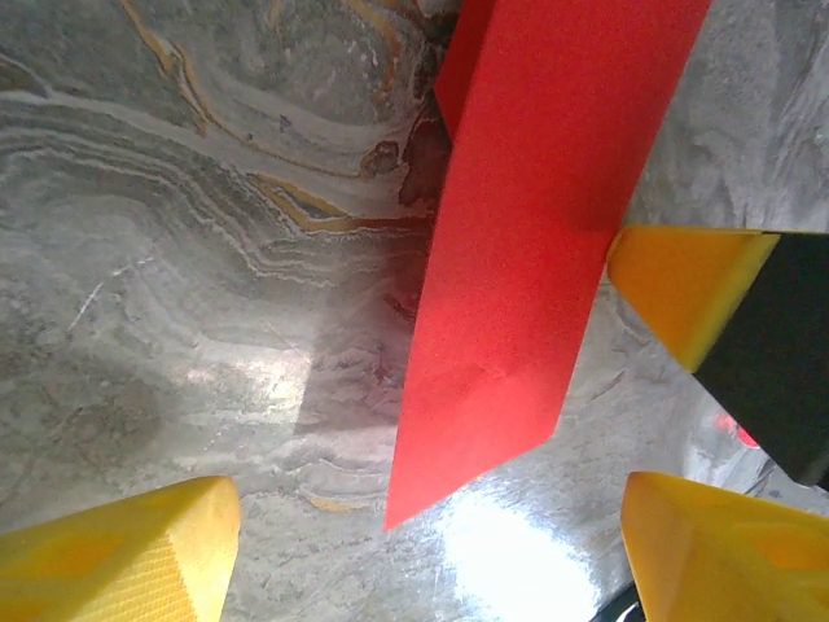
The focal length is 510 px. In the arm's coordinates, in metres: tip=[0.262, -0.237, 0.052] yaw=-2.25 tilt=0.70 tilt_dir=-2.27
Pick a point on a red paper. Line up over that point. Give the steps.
Red paper: pixel (565, 103)
Going straight down, the gripper lands at: (321, 403)
Error right in the picture ≈ 0.068 m
Error up in the picture ≈ 0.064 m
Picture right, in the arm's axes = (cos(yaw), sin(yaw)) = (cos(-2.25), sin(-2.25)) = (-0.628, -0.778)
Picture up, in the arm's axes = (-sin(yaw), cos(yaw)) = (0.778, -0.628)
Move = error right × picture right + error up × picture up = 0.068 × (-0.628, -0.778) + 0.064 × (0.778, -0.628) = (0.007, -0.093) m
Target = tip + move = (0.262, -0.237) + (0.007, -0.093) = (0.269, -0.330) m
Distance to move = √(0.007² + (-0.093)²) = 0.093 m
Lined up before the move (within 0.02 m)? 0.093 ≥ 0.02, so no
